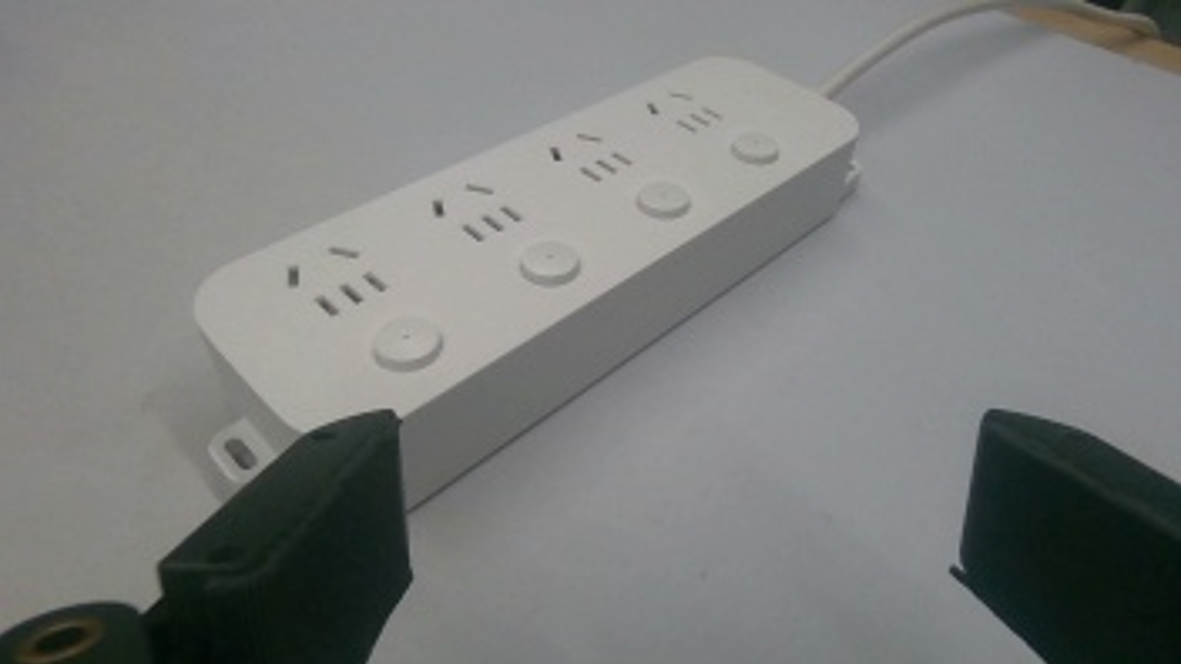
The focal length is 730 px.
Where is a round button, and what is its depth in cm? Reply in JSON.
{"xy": [407, 343], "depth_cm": 15.9}
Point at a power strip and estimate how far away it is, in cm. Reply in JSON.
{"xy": [447, 310], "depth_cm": 16.9}
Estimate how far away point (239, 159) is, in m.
0.253
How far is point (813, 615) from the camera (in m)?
0.161
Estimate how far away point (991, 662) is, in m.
0.157
